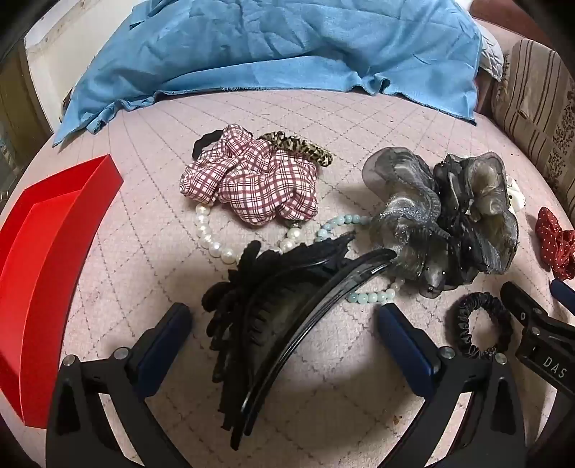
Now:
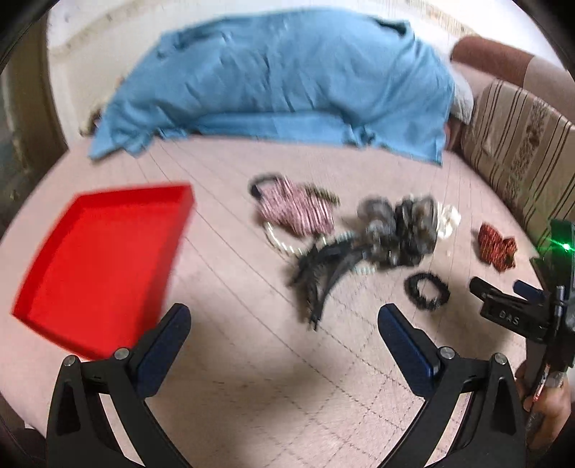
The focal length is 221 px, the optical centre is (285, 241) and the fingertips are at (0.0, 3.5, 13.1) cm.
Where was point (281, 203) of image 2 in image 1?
[218, 168]
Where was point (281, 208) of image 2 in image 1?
[215, 177]
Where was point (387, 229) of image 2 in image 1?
[423, 213]
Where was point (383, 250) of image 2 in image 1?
[414, 255]
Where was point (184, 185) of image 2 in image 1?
[100, 157]
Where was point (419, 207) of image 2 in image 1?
[479, 169]
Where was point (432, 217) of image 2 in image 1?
[505, 192]
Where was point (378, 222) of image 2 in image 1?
[407, 197]
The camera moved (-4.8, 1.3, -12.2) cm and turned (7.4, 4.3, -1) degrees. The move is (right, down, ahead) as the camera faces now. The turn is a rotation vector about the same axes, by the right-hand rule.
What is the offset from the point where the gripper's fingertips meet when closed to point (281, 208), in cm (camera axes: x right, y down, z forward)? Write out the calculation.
Match in image 1: (215, 177)
Lens distortion: small
Without the rotation = (215, 177) rotated by (-7.4, -4.3, 1) degrees = (199, 204)
Shift in x = 199 - 281 = -82 px
Pixels from centre = 199 - 285 = -86 px
Depth = (focal length * move right - pixels from centre * move ahead) / shift = (221 * (-4.8) - (-86) * (-12.2)) / (-82) = (-1060.8 - 1049.2) / (-82) = -2110 / (-82) = 25.7 cm
Right of the camera = (x - centre x) * depth / focal length = (281 - 285) * 25.7 / 221 = -0.5 cm
Down from the camera = (y - centre y) * depth / focal length = (208 - 241) * 25.7 / 221 = -3.8 cm
Offset = (right, down, depth) - fingertips = (-0.5, -3.8, 25.7) - (0.0, 3.5, 13.1) = (-0.5, -7.3, 12.6) cm
Would the fingertips close on that exact spot? no
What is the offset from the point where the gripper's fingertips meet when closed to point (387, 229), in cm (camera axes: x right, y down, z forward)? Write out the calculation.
Match in image 1: (423, 213)
Lens distortion: large, but it has little effect on this depth
Without the rotation = (423, 213) rotated by (-7.4, -4.3, 1) degrees = (400, 244)
Shift in y = 244 - 229 = 15 px
Pixels from centre = 244 - 241 = 3 px
Depth = (focal length * move down - pixels from centre * move ahead) / shift = (221 * 1.3 - 3 * (-12.2)) / 15 = (287.3 - (-36.6)) / 15 = 323.9 / 15 = 21.6 cm
Right of the camera ~ 10.8 cm
Down from the camera ~ -1.3 cm
Offset = (right, down, depth) - fingertips = (10.8, -1.3, 21.6) - (0.0, 3.5, 13.1) = (10.8, -4.8, 8.5) cm
Would the fingertips close on that exact spot? no
